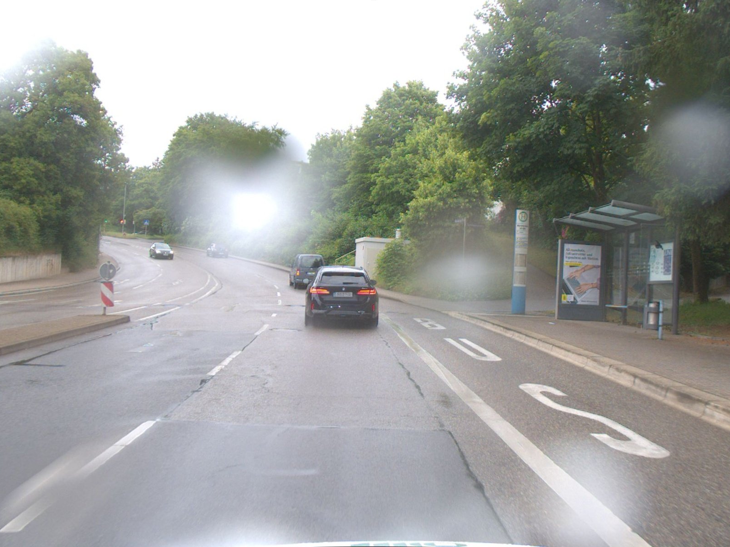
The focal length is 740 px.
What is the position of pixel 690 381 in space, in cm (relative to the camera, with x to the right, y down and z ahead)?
(425, 135, 958)

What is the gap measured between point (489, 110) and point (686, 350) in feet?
39.6

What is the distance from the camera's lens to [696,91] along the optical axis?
15.7 m

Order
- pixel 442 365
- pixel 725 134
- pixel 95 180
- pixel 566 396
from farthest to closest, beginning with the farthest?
pixel 95 180
pixel 725 134
pixel 442 365
pixel 566 396

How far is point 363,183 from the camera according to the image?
218 ft

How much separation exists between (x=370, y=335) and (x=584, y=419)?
9.90 metres

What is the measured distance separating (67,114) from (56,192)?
435 centimetres

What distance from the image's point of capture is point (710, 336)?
54.6ft

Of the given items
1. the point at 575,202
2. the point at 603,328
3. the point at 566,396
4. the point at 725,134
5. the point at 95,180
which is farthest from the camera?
the point at 95,180

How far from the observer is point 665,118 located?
16871mm

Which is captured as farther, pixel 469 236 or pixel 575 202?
pixel 469 236

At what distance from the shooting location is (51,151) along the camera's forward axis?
40.4m

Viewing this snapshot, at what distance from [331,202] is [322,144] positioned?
687cm

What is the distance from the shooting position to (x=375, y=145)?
6414 centimetres

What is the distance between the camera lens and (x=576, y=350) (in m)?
13.2

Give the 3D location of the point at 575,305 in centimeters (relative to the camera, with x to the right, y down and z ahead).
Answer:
(631, 91, 2205)

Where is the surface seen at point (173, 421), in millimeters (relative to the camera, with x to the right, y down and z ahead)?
(-1850, 1369, 7147)

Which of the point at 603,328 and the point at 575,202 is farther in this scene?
the point at 575,202

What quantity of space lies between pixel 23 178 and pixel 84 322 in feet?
84.6

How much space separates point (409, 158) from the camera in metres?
56.5

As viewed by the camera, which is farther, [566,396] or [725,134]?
[725,134]

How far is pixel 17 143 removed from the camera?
39405 mm

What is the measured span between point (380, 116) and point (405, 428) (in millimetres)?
58564
